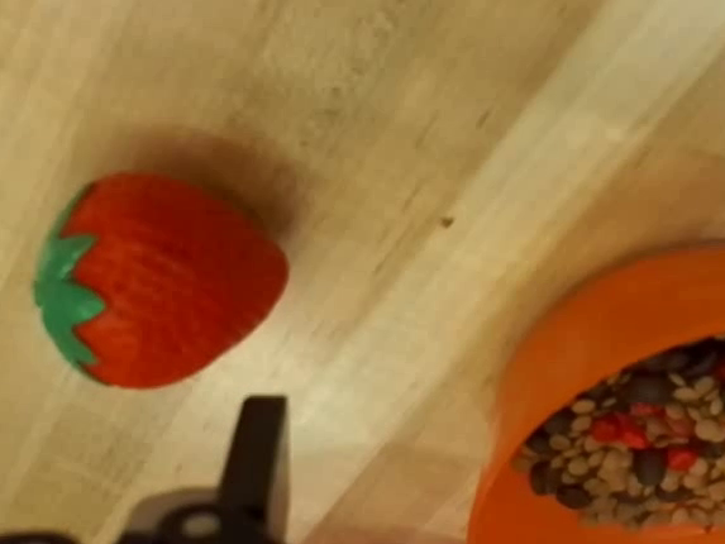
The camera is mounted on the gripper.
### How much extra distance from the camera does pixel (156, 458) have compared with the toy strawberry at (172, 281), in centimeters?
7.5

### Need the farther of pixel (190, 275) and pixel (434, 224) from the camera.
pixel (434, 224)

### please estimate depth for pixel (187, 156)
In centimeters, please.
20.7

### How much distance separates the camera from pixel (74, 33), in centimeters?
19.3

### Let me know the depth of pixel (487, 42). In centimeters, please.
19.2

